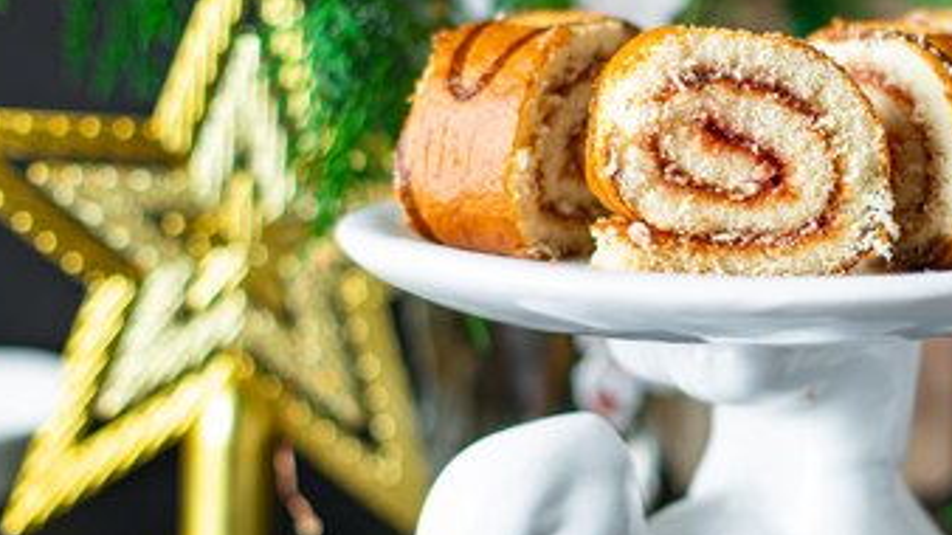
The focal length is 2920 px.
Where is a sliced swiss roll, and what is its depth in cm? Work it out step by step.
Position in the image: (736, 159)
Edge pixels: (590, 122), (891, 198)
Size in the image = sqrt((891 - 590)**2 + (198 - 122)**2) = 310 px
Physical size ~ 6.0 cm
Depth = focal length * physical size / size in the image = 2920 * 6.0 / 310 = 56.5 cm
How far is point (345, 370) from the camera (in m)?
0.70
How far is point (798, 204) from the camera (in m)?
0.56
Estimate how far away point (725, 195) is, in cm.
56.3
